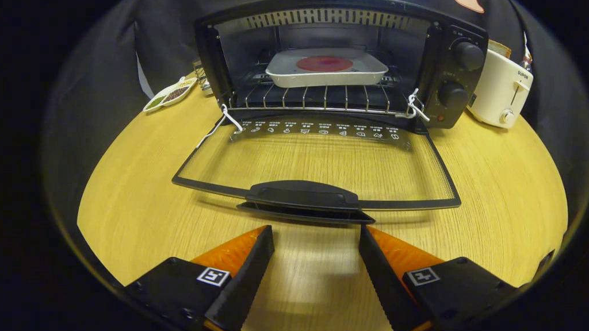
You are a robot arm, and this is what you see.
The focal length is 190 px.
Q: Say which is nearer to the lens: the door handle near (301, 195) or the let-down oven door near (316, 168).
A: the door handle
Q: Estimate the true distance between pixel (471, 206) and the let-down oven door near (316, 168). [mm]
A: ~182 mm
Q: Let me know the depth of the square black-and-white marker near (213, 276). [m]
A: ~0.070 m
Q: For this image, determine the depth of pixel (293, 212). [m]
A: ~0.138 m
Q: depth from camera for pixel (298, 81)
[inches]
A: ~7.8 in
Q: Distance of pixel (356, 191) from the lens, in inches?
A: ~6.7 in
